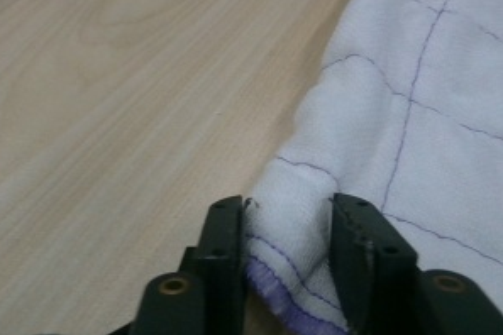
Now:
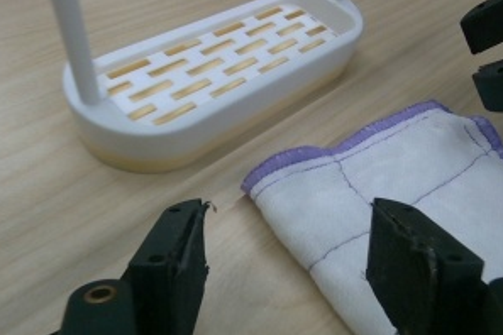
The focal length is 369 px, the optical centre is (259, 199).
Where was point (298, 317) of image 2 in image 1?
[152, 29]
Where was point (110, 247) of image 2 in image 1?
out of view
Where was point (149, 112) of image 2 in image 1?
out of view
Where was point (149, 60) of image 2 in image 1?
out of view
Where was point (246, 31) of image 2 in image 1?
out of view
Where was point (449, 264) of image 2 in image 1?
on the gripper
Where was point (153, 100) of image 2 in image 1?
out of view
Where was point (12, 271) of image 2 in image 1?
out of view
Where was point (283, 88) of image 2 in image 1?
out of view
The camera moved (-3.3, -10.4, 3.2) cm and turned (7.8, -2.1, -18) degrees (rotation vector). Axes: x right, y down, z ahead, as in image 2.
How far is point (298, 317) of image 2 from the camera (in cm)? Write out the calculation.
Same point in image 1: (152, 29)
Lens distortion: small
With the camera's turn undone = (152, 29) rotated by (-7.8, 2.1, 18) degrees = (218, 66)
Parallax in y = 66 - 317 = -251 px
Pixels from centre = 66 - 199 = -133 px
Depth = (focal length × move down - pixels from centre × move ahead) / parallax = (369 × (-10.4) - (-133) × 3.2) / (-251) = (-3837.6 - (-425.6)) / (-251) = -3412 / (-251) = 13.6 cm
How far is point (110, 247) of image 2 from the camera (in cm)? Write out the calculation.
Same point in image 1: out of view, so can't triangulate
Depth ≈ 13.6 cm
